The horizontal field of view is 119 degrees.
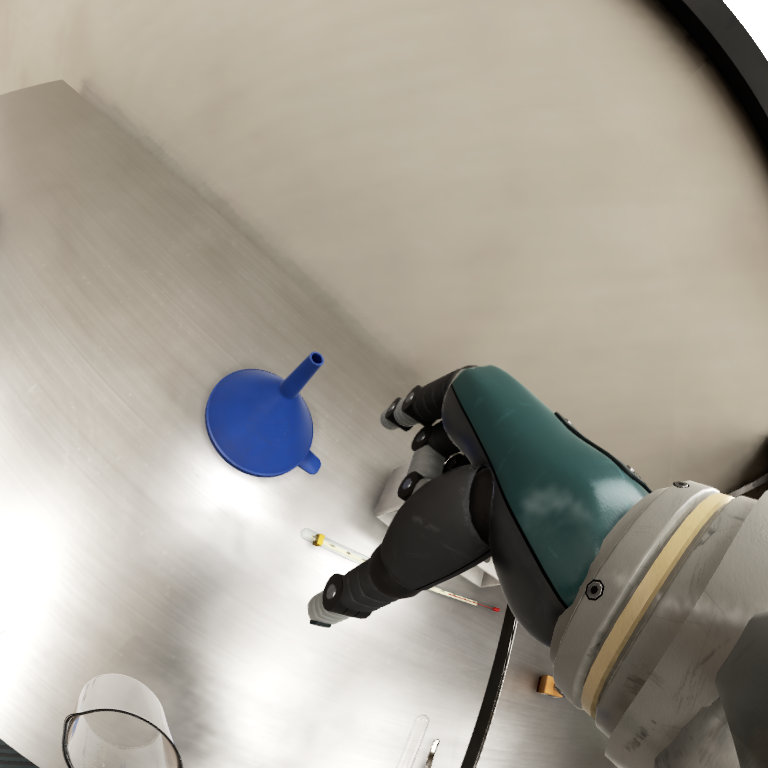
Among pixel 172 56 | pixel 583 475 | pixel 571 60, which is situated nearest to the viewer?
pixel 583 475

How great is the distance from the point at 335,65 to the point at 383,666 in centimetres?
66.1

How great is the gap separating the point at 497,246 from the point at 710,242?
271mm

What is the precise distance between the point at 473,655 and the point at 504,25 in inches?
28.10

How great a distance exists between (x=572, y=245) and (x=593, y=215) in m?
0.04

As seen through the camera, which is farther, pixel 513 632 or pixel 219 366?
pixel 513 632

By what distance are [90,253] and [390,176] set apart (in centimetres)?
36.1

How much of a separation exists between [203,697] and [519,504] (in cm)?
30.4

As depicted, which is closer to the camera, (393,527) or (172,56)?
(393,527)

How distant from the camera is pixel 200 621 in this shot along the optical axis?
0.23 metres

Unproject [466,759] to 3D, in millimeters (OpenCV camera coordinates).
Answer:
(105, 476, 288)

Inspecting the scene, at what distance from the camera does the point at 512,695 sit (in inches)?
14.05

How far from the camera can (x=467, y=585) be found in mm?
412

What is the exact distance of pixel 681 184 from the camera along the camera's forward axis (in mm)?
270

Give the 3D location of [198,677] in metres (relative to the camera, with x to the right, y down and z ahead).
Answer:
(-0.147, 0.232, 0.202)

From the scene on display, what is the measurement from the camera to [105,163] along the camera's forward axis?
0.36 metres

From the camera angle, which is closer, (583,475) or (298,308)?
(583,475)

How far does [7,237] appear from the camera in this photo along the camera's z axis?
0.764 ft

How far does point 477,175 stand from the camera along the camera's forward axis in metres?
0.36

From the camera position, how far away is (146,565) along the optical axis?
22.6cm

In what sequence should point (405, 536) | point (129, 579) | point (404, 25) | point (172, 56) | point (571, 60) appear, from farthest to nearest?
point (172, 56), point (404, 25), point (571, 60), point (129, 579), point (405, 536)

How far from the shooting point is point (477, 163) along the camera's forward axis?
352 millimetres

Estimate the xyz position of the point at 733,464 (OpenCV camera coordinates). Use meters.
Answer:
(0.612, 0.141, 0.432)
